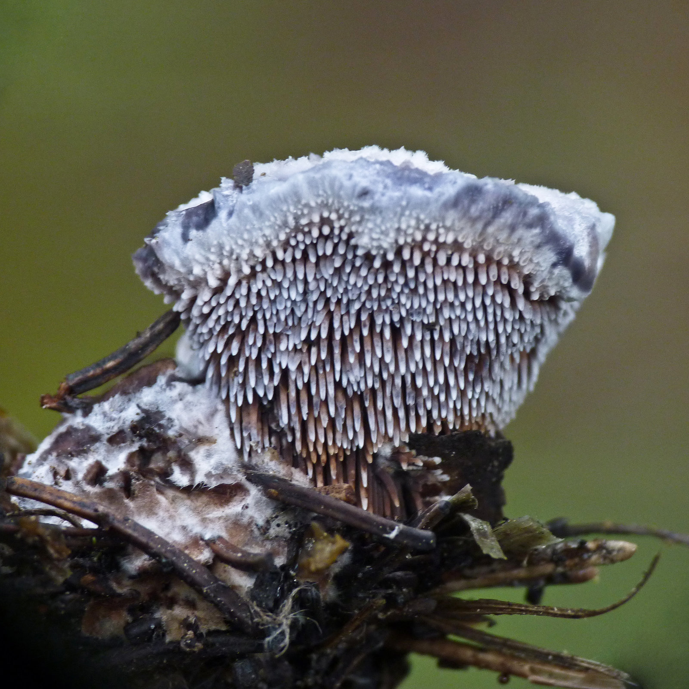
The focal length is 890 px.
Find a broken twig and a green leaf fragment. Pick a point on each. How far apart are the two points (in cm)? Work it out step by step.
Broken twig: at (146, 544), depth ≈ 6.7 cm
Green leaf fragment: at (522, 536), depth ≈ 7.7 cm
Difference in the image plane ≈ 3.1 cm
Depth difference = 7.7 − 6.7 = 1.0 cm
Total distance = √(difference in the image plane² + depth difference²) = √(3.1² + 1.0²) = 3.3 cm
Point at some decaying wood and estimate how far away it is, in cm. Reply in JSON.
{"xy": [344, 512], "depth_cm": 7.0}
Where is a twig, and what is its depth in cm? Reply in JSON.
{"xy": [538, 609], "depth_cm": 7.5}
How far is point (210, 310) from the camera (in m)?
0.072
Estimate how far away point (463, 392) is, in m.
0.076
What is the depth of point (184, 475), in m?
0.073
